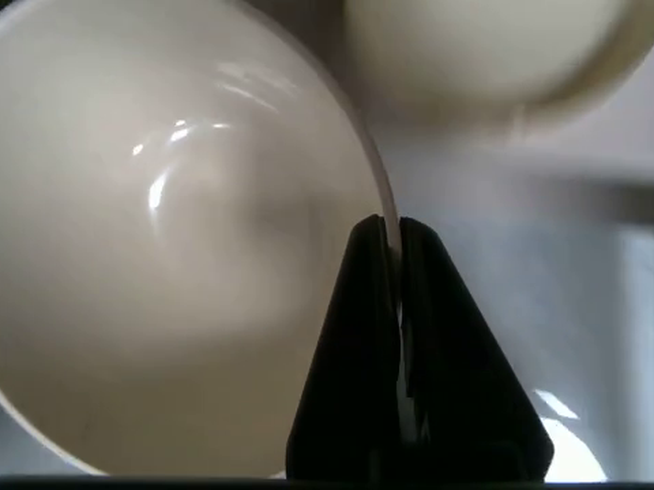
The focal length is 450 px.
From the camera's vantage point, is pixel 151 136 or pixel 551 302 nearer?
pixel 151 136

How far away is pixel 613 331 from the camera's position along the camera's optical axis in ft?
1.767

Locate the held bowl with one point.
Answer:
[158,233]

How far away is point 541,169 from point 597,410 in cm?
34.8

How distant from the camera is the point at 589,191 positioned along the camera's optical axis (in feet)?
1.309

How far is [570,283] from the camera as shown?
1.823 feet

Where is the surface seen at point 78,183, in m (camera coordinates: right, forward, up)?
(-0.095, 0.176, 0.024)

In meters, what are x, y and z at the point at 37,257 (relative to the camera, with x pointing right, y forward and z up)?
(-0.109, 0.175, -0.005)

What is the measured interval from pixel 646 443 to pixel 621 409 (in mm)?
49

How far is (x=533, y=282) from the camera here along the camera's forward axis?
570mm

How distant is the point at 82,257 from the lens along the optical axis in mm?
182

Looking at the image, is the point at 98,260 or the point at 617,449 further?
the point at 617,449

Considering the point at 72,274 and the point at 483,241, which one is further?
the point at 483,241

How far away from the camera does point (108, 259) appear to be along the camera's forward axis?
0.603 feet

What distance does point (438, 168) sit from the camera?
17.58 inches

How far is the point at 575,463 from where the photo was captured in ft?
1.820

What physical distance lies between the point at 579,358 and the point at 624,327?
0.068m

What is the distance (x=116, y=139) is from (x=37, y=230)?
0.045 m
